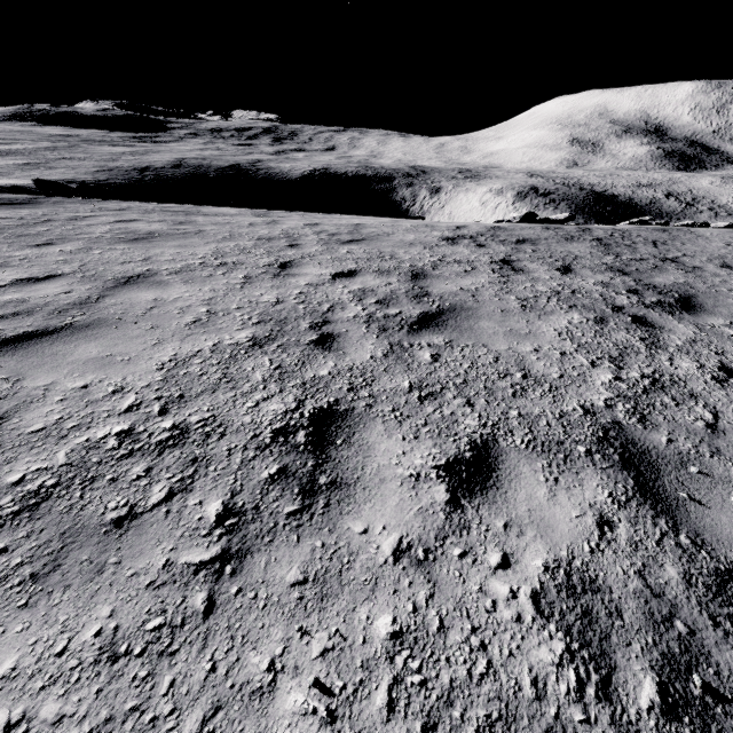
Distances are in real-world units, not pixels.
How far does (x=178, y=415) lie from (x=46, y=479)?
780 millimetres

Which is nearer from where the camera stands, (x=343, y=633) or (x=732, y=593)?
(x=343, y=633)

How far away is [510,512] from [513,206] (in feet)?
271

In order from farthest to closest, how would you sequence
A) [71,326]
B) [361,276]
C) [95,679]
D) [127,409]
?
[361,276] → [71,326] → [127,409] → [95,679]

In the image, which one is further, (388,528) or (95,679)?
(388,528)

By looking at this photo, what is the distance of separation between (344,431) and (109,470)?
1.44 m

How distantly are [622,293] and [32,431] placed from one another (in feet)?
23.5

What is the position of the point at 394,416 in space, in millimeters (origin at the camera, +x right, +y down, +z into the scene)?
(212, 377, 2773)

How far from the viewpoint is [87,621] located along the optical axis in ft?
4.96

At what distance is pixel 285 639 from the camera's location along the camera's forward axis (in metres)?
1.50

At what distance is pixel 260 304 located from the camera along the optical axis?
450 centimetres

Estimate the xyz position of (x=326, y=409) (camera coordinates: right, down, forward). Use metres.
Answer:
(-0.30, 0.33, 2.80)

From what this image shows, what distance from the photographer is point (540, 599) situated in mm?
1690

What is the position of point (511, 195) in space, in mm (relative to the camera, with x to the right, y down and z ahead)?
(29797, -35214, 75375)

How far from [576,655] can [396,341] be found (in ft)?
9.17

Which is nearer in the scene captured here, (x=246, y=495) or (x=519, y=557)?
(x=519, y=557)

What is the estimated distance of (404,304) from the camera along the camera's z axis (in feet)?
15.7

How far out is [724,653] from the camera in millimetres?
1547

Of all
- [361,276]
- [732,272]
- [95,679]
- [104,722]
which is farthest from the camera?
[732,272]

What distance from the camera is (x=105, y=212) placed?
9.07 metres

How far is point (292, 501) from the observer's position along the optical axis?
207 centimetres

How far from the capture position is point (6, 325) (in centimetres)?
365

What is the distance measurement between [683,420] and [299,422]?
3.04 meters
